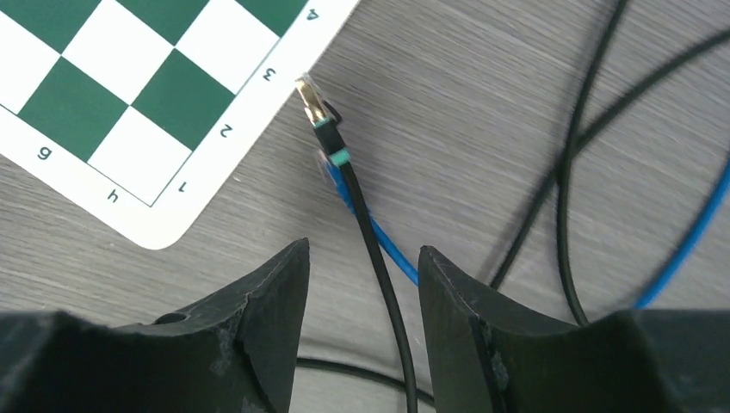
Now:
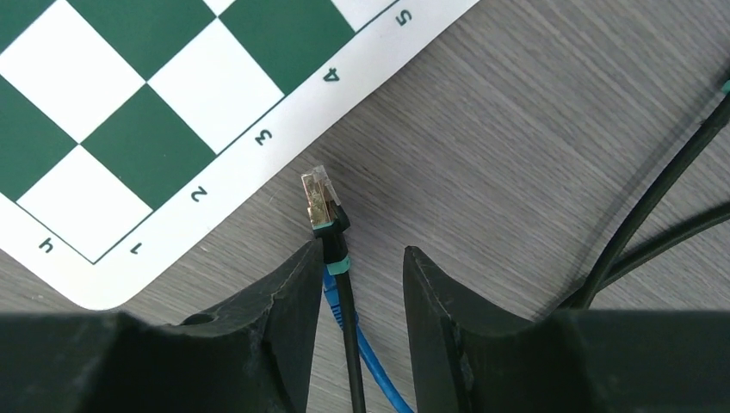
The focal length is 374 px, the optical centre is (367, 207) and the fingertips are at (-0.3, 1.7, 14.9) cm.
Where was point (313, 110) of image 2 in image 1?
[303, 45]
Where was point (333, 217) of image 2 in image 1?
[328, 115]
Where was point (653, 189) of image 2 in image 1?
[596, 62]
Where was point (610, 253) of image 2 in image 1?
[577, 127]
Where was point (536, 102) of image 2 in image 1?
[478, 8]
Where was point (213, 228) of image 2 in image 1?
[241, 159]
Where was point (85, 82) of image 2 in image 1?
[129, 55]
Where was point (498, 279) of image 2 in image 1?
[488, 166]
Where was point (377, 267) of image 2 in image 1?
[381, 171]
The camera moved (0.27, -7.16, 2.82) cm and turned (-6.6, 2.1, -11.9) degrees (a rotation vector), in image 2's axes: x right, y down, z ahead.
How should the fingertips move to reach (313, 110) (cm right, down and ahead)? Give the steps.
Same point in image 1: (303, 45)
Lens distortion: small
Without the rotation = (303, 45) rotated by (6.6, -2.1, 11.9) degrees = (326, -22)
Parallax in y = -22 - 110 = -132 px
Pixels from centre = -22 - 207 = -229 px
Depth = (focal length × move down - pixels from centre × move ahead) / parallax = (374 × (-7.16) - (-229) × 2.82) / (-132) = (-2677.84 - (-645.78)) / (-132) = -2032.06 / (-132) = 15.4 cm
Right of the camera = (x - centre x) × depth / focal length = (313 - 367) × 15.4 / 374 = -2.2 cm
Down from the camera = (y - centre y) × depth / focal length = (110 - 207) × 15.4 / 374 = -4.0 cm
From the fingertips = (right, down, depth) - fingertips = (-2.2, -4.0, 15.4) - (-0.3, 1.7, 14.9) = (-1.9, -5.7, 0.5) cm
Is that point where the fingertips would close? no
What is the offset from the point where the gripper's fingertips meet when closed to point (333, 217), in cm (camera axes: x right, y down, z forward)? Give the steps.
Same point in image 1: (328, 115)
Lens distortion: small
Without the rotation = (328, 115) rotated by (6.6, -2.1, 11.9) degrees = (338, 60)
Parallax in y = 60 - 217 = -157 px
Pixels from centre = 60 - 207 = -147 px
Depth = (focal length × move down - pixels from centre × move ahead) / parallax = (374 × (-7.16) - (-147) × 2.82) / (-157) = (-2677.84 - (-414.54)) / (-157) = -2263.3 / (-157) = 14.4 cm
Right of the camera = (x - centre x) × depth / focal length = (333 - 367) × 14.4 / 374 = -1.3 cm
Down from the camera = (y - centre y) × depth / focal length = (217 - 207) × 14.4 / 374 = 0.4 cm
From the fingertips = (right, down, depth) - fingertips = (-1.3, 0.4, 14.4) - (-0.3, 1.7, 14.9) = (-1.0, -1.3, -0.5) cm
Is that point where the fingertips would close? maybe
